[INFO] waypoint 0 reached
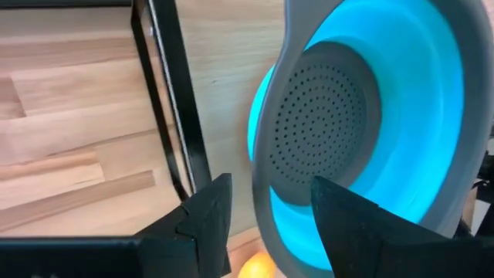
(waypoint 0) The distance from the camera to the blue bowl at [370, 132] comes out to 23.7 centimetres.
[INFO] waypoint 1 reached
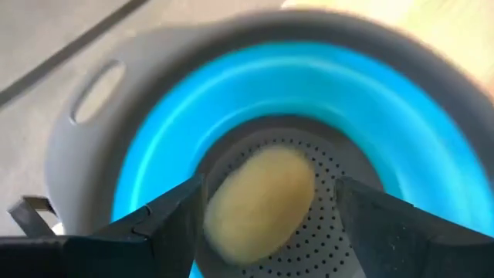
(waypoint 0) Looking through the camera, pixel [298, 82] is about 19.7 centimetres away.
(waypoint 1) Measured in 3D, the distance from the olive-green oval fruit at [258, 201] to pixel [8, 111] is 141.9 centimetres.
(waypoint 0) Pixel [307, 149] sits 21.6 centimetres from the camera.
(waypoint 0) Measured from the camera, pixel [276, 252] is 12.5 centimetres away.
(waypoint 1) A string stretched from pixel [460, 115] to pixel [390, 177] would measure 5.7 centimetres.
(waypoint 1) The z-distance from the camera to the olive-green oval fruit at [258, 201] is 17.1 centimetres.
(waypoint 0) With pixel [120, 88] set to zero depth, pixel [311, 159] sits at -5.7 centimetres.
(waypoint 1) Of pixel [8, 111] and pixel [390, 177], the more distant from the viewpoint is pixel [8, 111].
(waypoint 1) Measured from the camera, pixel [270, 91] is 16.4 centimetres away.
